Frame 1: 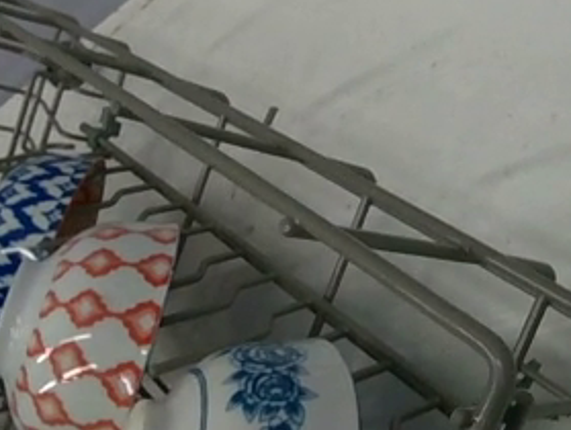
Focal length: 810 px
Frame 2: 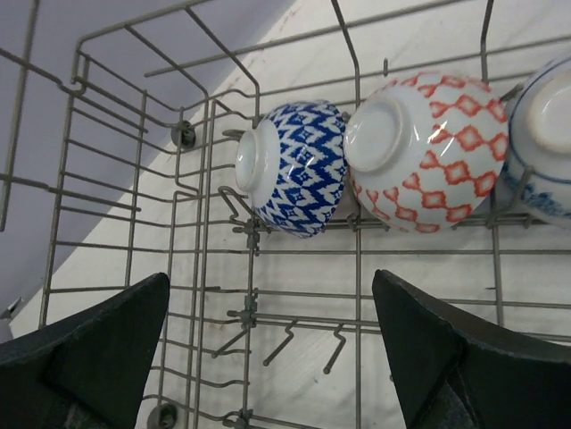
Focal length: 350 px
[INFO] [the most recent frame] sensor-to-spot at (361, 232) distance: 332 mm
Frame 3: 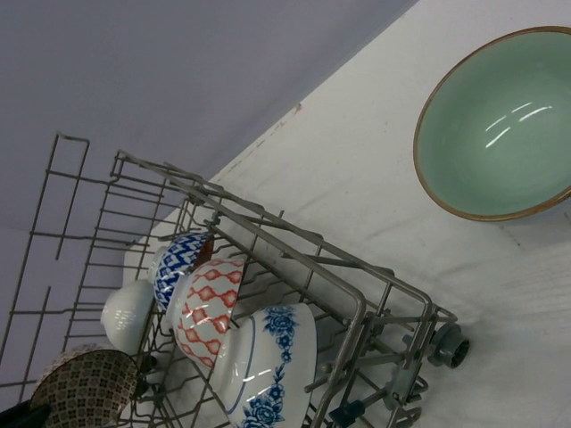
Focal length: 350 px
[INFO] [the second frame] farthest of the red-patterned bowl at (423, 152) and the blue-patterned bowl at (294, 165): The blue-patterned bowl
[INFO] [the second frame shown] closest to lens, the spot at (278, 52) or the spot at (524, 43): The spot at (524, 43)
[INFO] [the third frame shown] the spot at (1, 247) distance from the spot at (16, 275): 68 mm
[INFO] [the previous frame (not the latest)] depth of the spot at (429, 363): 91 mm
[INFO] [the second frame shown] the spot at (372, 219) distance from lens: 323 mm
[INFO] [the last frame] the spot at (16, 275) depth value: 704 mm
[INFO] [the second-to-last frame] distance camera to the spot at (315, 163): 239 mm
